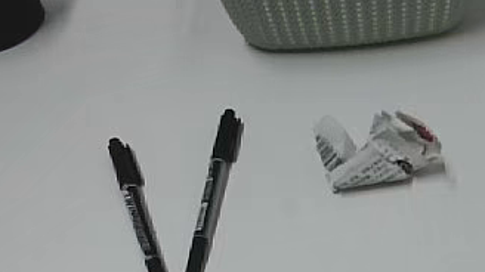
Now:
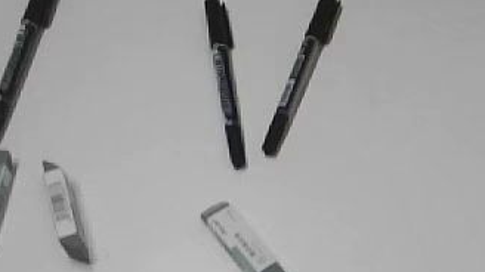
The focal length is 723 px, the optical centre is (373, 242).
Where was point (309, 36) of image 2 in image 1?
[215, 158]
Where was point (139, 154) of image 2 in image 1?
out of view
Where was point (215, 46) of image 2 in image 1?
[124, 187]
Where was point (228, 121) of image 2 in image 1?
[147, 256]
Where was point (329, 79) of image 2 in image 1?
[240, 194]
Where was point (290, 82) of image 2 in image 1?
[203, 205]
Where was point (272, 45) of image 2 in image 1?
[181, 173]
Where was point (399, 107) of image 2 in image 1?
[313, 206]
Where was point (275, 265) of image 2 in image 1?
out of view
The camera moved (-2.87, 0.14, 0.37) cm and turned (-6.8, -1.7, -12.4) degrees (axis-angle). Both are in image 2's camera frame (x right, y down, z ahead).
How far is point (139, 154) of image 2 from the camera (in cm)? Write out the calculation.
Match in image 1: out of view, so can't triangulate
Estimated depth ~ 41.1 cm
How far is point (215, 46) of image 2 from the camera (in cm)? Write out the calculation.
Match in image 1: (124, 187)
Lens distortion: small
Corrected for the turn = (124, 187) rotated by (6.8, 1.7, 12.4) degrees = (170, 50)
Shift in x = 170 - 215 = -45 px
Pixels from centre = 170 - 373 = -203 px
Depth = (focal length * move right - pixels from centre * move ahead) / shift = (723 * (-2.87) - (-203) * 0.37) / (-45) = (-2075.01 - (-75.11)) / (-45) = -1999.9 / (-45) = 44.4 cm
